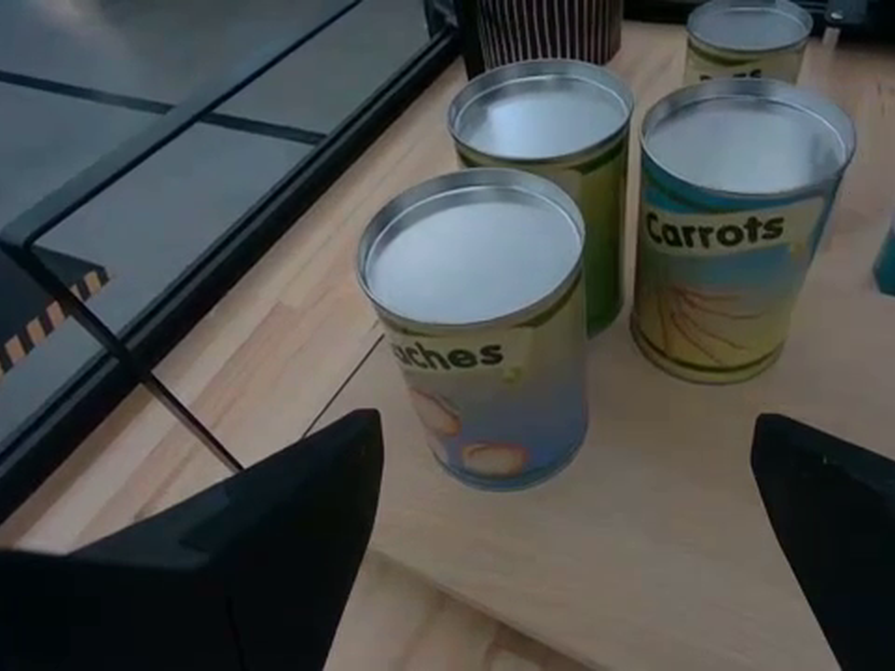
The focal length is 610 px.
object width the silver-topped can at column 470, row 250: 5.8 cm
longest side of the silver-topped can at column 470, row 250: 11.5 cm
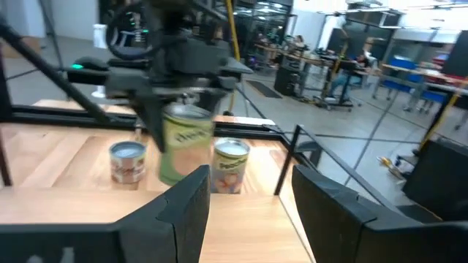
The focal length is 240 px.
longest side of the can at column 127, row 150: 8.0 cm
